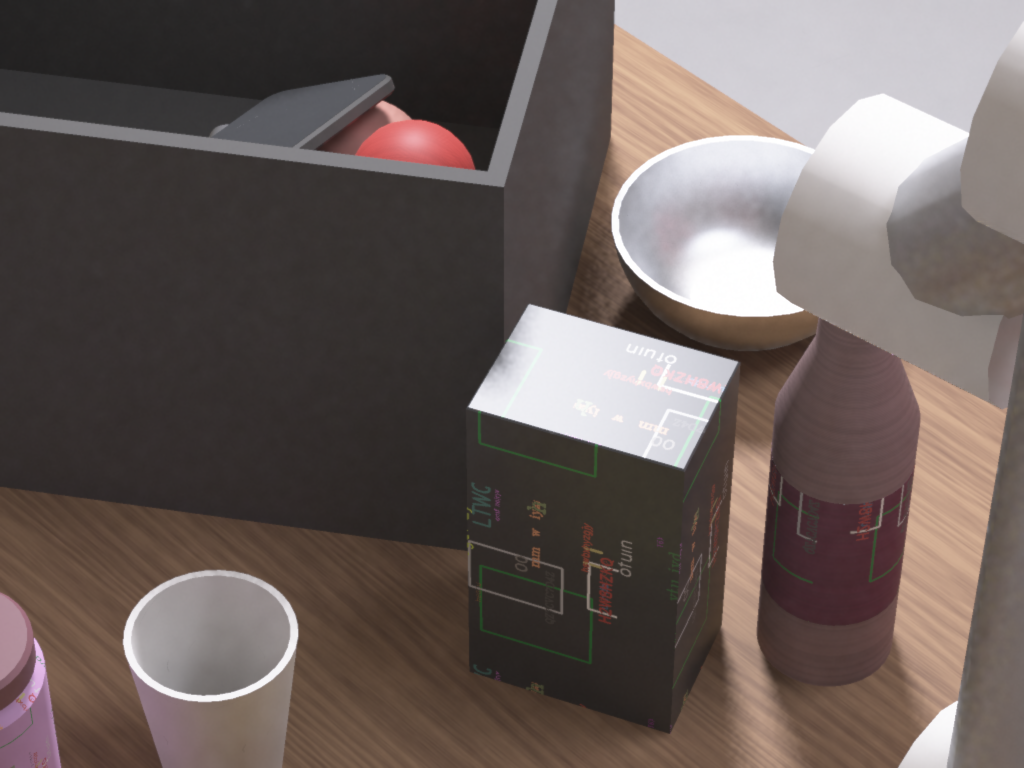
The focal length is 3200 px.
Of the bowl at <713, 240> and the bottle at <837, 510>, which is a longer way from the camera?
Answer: the bowl
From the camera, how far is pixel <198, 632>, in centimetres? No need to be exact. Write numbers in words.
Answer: one hundred thirty-four centimetres
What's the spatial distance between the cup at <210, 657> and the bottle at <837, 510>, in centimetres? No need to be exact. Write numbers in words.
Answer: twenty-seven centimetres
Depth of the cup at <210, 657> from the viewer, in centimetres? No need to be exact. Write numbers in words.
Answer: one hundred thirty-five centimetres
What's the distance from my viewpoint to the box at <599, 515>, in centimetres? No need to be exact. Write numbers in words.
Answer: one hundred thirty centimetres
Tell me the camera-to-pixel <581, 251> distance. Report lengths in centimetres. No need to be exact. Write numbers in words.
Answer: one hundred fifty-nine centimetres
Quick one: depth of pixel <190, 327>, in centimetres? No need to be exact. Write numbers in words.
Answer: one hundred thirty-eight centimetres
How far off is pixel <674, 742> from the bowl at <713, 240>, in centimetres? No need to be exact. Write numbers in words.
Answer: thirty-one centimetres
